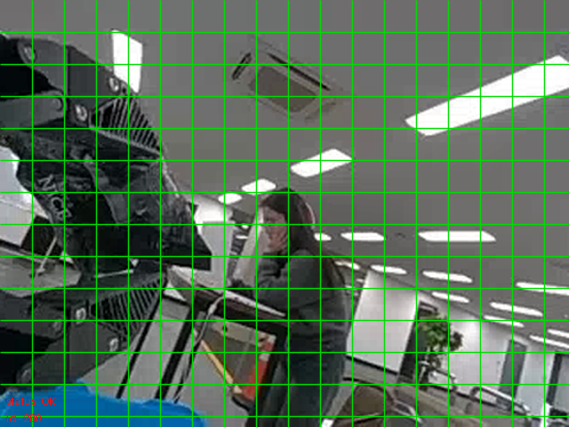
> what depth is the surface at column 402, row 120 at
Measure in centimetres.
319
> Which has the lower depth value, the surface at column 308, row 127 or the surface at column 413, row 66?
surface at column 413, row 66
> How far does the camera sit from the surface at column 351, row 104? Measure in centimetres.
326
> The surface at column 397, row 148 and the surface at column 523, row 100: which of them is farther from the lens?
surface at column 397, row 148
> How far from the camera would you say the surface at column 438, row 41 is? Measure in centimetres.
227
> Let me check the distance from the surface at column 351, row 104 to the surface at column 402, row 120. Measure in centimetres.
45
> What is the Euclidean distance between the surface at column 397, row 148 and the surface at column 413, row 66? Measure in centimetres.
121
